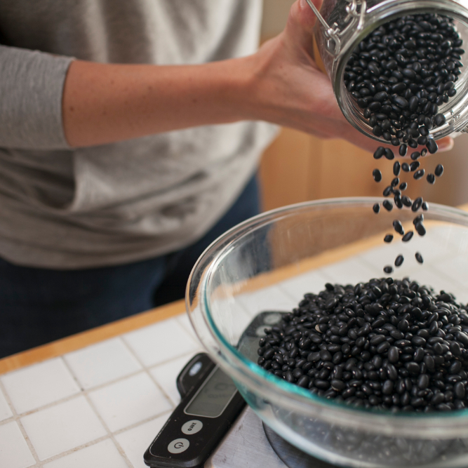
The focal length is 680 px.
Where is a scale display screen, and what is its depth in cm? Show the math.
Pixel: (212, 396)
Endpoints: (194, 415), (229, 377)
Size in the image = sqrt((229 - 194)^2 + (415 - 377)^2) = 52 px
Actual size ≈ 3.7 cm
Distance from the camera = focal length * actual size / size in the image = 680 * 3.7 / 52 = 48.4 cm
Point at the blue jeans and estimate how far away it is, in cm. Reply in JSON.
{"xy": [71, 293], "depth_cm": 71.7}
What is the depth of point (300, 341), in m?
0.480
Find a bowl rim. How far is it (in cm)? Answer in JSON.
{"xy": [379, 418], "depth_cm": 36.3}
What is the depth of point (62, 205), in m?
0.674
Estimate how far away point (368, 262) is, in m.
0.695
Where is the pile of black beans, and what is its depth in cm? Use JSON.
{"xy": [392, 349], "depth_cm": 43.9}
